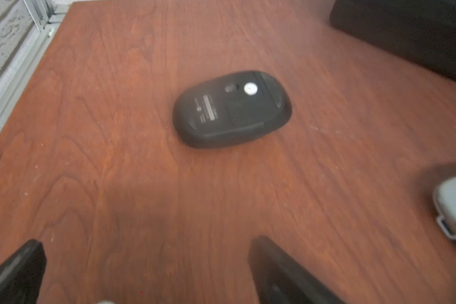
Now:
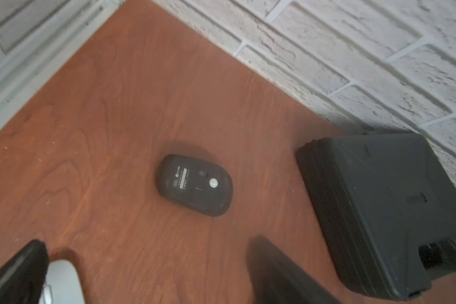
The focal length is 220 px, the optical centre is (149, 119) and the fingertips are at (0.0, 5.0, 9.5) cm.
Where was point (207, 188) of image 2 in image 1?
[246, 99]
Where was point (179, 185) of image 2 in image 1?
[208, 117]
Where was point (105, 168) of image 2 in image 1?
[111, 159]
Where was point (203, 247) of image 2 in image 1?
[294, 180]
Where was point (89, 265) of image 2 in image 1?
[144, 293]
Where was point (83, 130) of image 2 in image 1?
[68, 135]
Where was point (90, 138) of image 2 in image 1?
[79, 139]
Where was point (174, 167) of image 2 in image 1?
[191, 102]
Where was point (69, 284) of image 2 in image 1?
out of view
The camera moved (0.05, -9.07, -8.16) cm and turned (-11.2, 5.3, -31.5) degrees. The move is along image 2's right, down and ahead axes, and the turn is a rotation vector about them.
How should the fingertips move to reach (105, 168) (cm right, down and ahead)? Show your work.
In image 1: (111, 159)
Lens distortion: small
Corrected for the turn = (111, 159) rotated by (11.2, -5.3, 31.5) degrees = (87, 86)
Shift in y = 86 - 168 = -82 px
Pixels from centre = 86 - 119 = -33 px
Depth = (focal length × move down - pixels from centre × move ahead) / shift = (220 × (-9.07) - (-33) × (-8.16)) / (-82) = (-1995.4 - 269.28) / (-82) = -2264.68 / (-82) = 27.6 cm
Right of the camera ≈ -5.5 cm
Down from the camera ≈ 5.8 cm
Offset = (right, down, depth) - fingertips = (-5.5, 5.8, 27.6) - (0.0, 5.0, 9.5) = (-5.5, 0.8, 18.1) cm
Would closing now pinch that exact spot? no
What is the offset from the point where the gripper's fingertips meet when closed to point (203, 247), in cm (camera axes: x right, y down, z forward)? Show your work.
In image 1: (294, 180)
Lens distortion: small, but non-square pixels can throw off triangulation
Estimated depth ≈ 27.5 cm
Right of the camera ≈ 6.7 cm
Down from the camera ≈ 15.0 cm
Offset = (right, down, depth) - fingertips = (6.7, 15.0, 27.5) - (0.0, 5.0, 9.5) = (6.7, 10.0, 18.0) cm
Would closing now pinch that exact spot? no
